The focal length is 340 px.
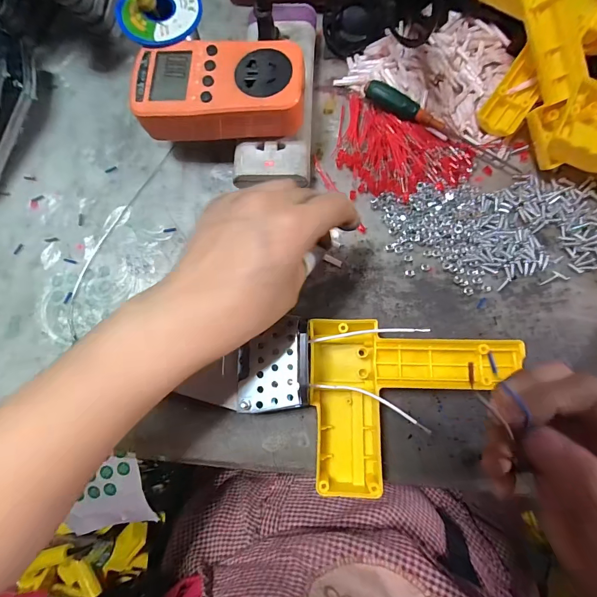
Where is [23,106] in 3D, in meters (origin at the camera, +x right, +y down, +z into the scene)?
(-0.241, -0.168, 0.296)

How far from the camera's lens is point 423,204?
0.914 feet

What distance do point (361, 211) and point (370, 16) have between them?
19.1cm

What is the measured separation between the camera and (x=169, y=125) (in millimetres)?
254

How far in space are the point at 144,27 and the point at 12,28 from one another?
0.560 ft

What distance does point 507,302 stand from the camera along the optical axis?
26.9 cm

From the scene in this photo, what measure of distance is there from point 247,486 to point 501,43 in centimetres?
50.8

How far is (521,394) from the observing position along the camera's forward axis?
175mm

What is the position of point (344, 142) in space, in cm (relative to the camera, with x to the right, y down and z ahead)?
(4.1, -13.8, 29.8)

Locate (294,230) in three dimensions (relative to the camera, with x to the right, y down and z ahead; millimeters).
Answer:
(-2, -34, 168)

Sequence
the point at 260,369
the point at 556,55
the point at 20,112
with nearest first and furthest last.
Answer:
1. the point at 260,369
2. the point at 556,55
3. the point at 20,112

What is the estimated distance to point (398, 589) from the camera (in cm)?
23.5

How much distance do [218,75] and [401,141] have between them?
155mm

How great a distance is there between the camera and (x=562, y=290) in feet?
0.88

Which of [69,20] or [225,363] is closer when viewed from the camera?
[225,363]

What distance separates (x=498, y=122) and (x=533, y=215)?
8.7 cm

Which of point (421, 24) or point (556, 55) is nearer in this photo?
point (556, 55)

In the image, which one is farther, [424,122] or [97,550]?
[97,550]

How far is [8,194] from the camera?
297mm

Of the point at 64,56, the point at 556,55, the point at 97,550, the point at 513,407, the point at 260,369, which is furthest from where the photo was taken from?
the point at 97,550

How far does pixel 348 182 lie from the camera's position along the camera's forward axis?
0.29 m

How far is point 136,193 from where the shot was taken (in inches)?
11.71

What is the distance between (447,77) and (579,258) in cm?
19.6
